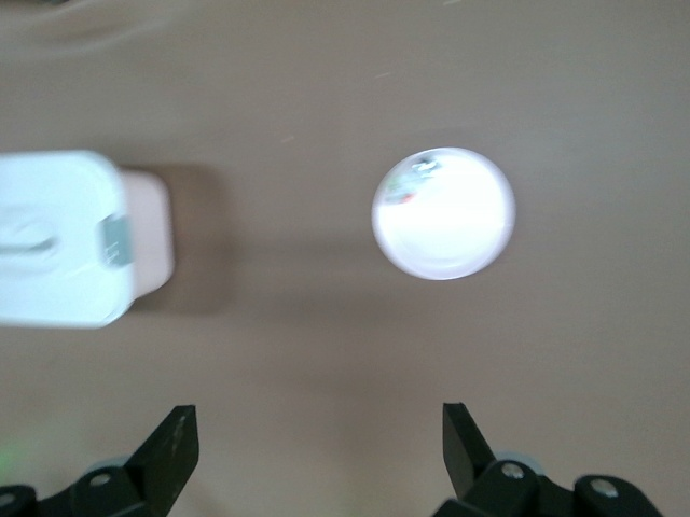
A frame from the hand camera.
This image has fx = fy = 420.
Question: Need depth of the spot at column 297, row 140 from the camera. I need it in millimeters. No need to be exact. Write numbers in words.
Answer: six hundred thirty-four millimetres

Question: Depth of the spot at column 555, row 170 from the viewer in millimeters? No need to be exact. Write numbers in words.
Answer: five hundred sixty millimetres

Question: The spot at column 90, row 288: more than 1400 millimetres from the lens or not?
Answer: no

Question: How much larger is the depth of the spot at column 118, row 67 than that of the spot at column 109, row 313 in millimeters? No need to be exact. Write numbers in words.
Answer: one hundred seven millimetres

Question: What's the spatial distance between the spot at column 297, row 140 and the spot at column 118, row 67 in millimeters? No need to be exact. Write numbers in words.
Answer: three hundred thirty-five millimetres

